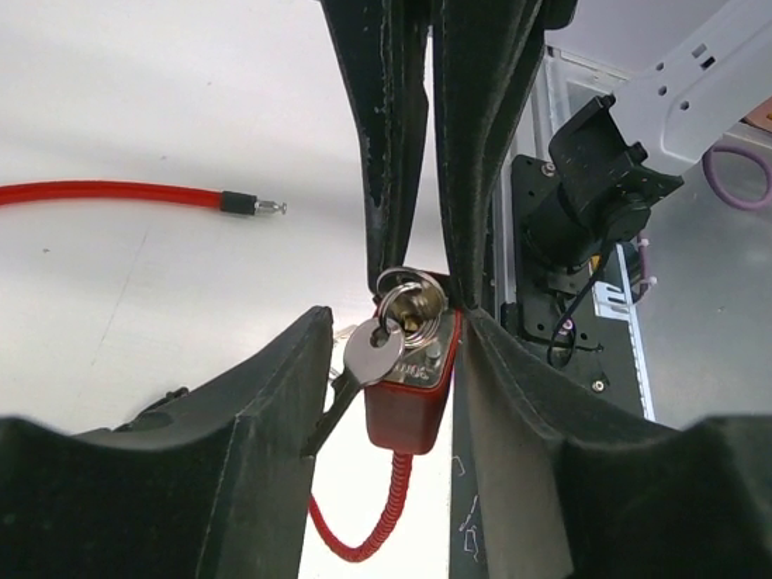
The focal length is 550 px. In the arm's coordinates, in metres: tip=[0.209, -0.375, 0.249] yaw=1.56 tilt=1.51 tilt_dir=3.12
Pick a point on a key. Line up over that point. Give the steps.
Key: pixel (371, 353)
Where the gripper would land: (394, 317)
Gap right in the picture ~ -0.012 m
Gap up in the picture ~ -0.024 m
Picture right, in the arm's axes = (cos(yaw), sin(yaw)) = (cos(1.56), sin(1.56)) = (0.011, 1.000)
Picture up, in the arm's axes = (-sin(yaw), cos(yaw)) = (-1.000, 0.011)
Move = gap right * picture right + gap up * picture up = -0.012 * (0.011, 1.000) + (-0.024) * (-1.000, 0.011) = (0.024, -0.012) m
Goal = tip + move = (0.209, -0.375) + (0.024, -0.012) = (0.233, -0.387) m
Distance to move = sqrt(0.024**2 + (-0.012)**2) = 0.027 m
Lined up already (within 0.02 m)? 0.027 >= 0.02, so no
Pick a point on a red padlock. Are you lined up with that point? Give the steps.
Red padlock: pixel (407, 404)
Where the gripper would land: (394, 317)
Gap right in the picture ~ -0.003 m
Gap up in the picture ~ -0.032 m
Picture right, in the arm's axes = (cos(yaw), sin(yaw)) = (cos(1.56), sin(1.56)) = (0.011, 1.000)
Picture up, in the arm's axes = (-sin(yaw), cos(yaw)) = (-1.000, 0.011)
Move = gap right * picture right + gap up * picture up = -0.003 * (0.011, 1.000) + (-0.032) * (-1.000, 0.011) = (0.032, -0.003) m
Goal = tip + move = (0.209, -0.375) + (0.032, -0.003) = (0.241, -0.378) m
Distance to move = sqrt(0.032**2 + (-0.003)**2) = 0.032 m
Lined up (within 0.02 m)? 0.032 >= 0.02, so no
